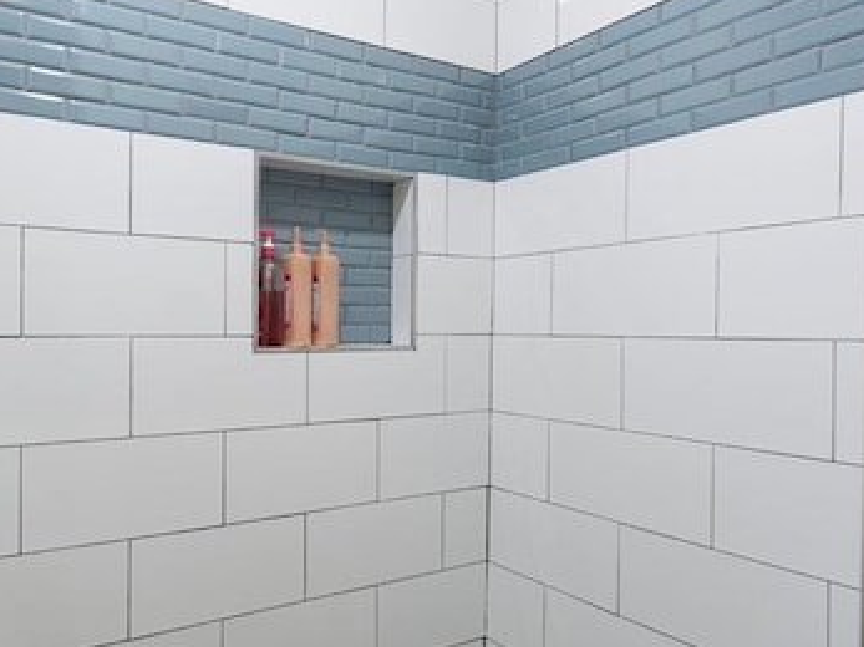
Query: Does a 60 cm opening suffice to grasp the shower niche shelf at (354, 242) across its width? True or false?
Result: true
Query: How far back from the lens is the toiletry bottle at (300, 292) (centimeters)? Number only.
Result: 168.2
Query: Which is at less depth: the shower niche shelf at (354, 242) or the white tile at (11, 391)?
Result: white tile
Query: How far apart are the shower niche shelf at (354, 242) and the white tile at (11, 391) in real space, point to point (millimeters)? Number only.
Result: 785
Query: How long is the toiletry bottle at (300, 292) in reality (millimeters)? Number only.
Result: 232
